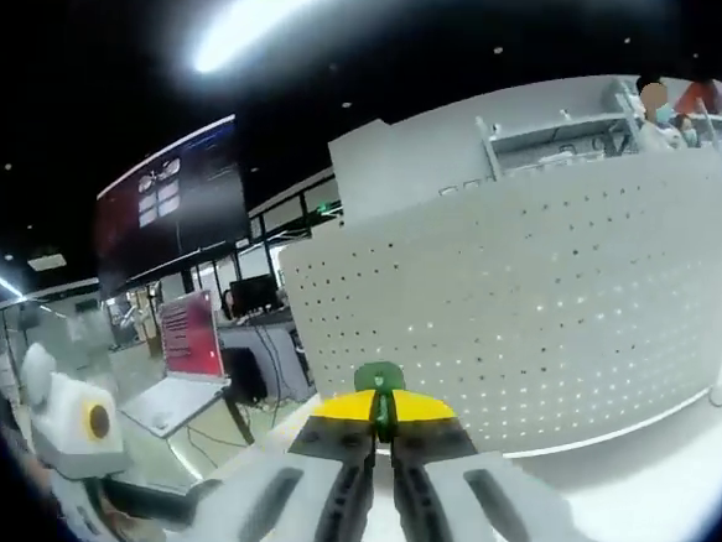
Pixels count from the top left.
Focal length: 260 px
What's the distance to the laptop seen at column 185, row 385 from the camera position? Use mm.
I'd estimate 566 millimeters.
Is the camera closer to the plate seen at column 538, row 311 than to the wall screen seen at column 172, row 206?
Yes.
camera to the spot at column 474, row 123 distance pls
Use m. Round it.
2.28 meters.
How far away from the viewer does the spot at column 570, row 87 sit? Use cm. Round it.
Roughly 164 centimeters from the viewpoint.
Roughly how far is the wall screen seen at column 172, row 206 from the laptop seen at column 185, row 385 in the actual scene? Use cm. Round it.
I get 49 centimeters.
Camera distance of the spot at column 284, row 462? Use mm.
Close to 52 millimeters.
